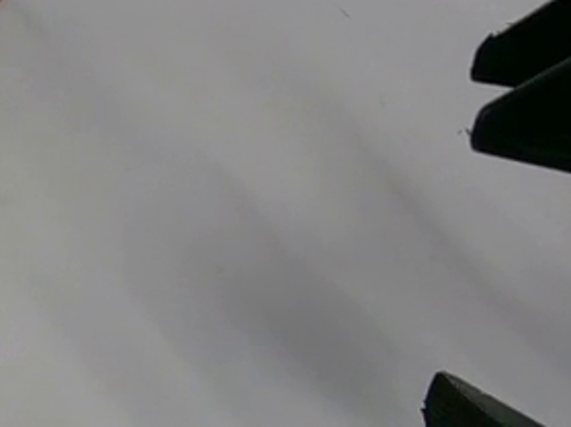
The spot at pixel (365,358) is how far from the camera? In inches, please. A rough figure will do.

Estimated at 16 inches.

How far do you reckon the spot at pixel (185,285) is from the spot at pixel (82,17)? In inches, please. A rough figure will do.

About 8 inches apart.

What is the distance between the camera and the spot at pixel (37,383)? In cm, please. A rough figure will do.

Its depth is about 34 centimetres.

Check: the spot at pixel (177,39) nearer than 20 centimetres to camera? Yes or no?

No.

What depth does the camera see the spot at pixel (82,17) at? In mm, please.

I'd estimate 492 millimetres.

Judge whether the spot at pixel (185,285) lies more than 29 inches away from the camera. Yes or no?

No.

